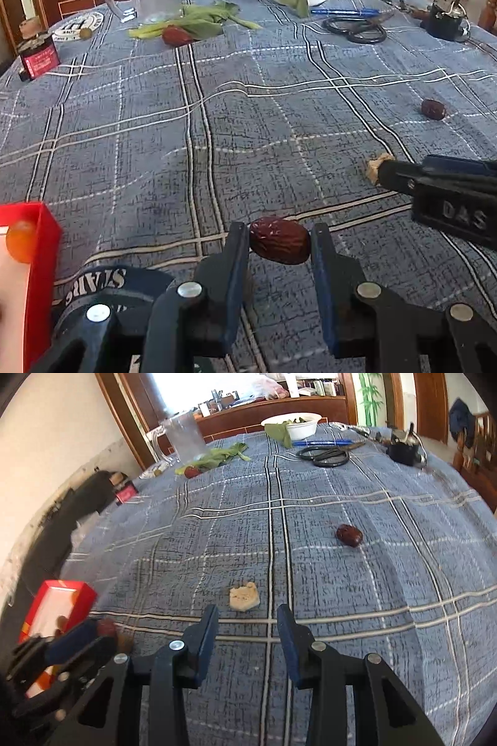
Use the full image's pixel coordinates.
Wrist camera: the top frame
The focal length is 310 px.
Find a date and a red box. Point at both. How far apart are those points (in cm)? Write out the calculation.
Date: at (280, 247), depth: about 11.9 cm
Red box: at (47, 239), depth: about 14.8 cm
Gap across the image: about 14.7 cm
Depth gap = 14.8 - 11.9 = 2.9 cm
Distance = sqrt(gap across the image^2 + depth gap^2) = sqrt(14.7^2 + 2.9^2) = 15.0 cm
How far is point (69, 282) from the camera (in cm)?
14.5
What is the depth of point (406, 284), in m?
0.156
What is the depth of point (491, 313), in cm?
13.4
